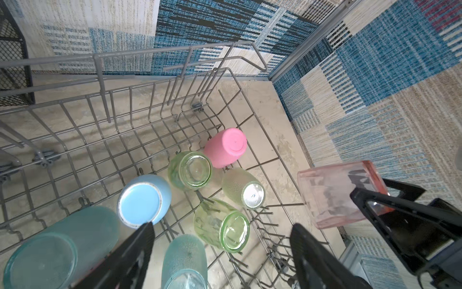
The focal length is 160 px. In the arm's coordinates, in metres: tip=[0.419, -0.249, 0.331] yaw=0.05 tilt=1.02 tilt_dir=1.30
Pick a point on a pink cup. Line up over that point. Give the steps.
Pink cup: at (227, 146)
Spot straight below the gripper: (152, 230)
Error right in the picture ≈ 0.099 m
Error up in the picture ≈ 0.143 m
Picture right, in the arm's axes = (cos(yaw), sin(yaw)) = (cos(0.05), sin(0.05)) = (0.999, 0.050)
Picture up, in the arm's axes = (-sin(yaw), cos(yaw)) = (-0.050, 0.999)
Move = error right * picture right + error up * picture up = 0.099 * (0.999, 0.050) + 0.143 * (-0.050, 0.999) = (0.092, 0.148) m
New position = tip + move = (0.419, -0.249) + (0.092, 0.148) = (0.511, -0.101) m
Distance to move = sqrt(0.092^2 + 0.148^2) = 0.174 m
Lined up already (within 0.02 m)? 0.174 >= 0.02, so no
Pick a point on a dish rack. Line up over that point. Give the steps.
Dish rack: at (97, 139)
Spot straight below the gripper: (152, 230)
Error right in the picture ≈ -0.144 m
Error up in the picture ≈ 0.165 m
Picture right, in the arm's axes = (cos(yaw), sin(yaw)) = (cos(0.05), sin(0.05)) = (0.999, 0.050)
Picture up, in the arm's axes = (-sin(yaw), cos(yaw)) = (-0.050, 0.999)
Move = error right * picture right + error up * picture up = -0.144 * (0.999, 0.050) + 0.165 * (-0.050, 0.999) = (-0.152, 0.158) m
New position = tip + move = (0.419, -0.249) + (-0.152, 0.158) = (0.267, -0.091) m
Distance to move = sqrt((-0.152)^2 + 0.158^2) = 0.219 m
Lined up already (within 0.02 m)? 0.219 >= 0.02, so no
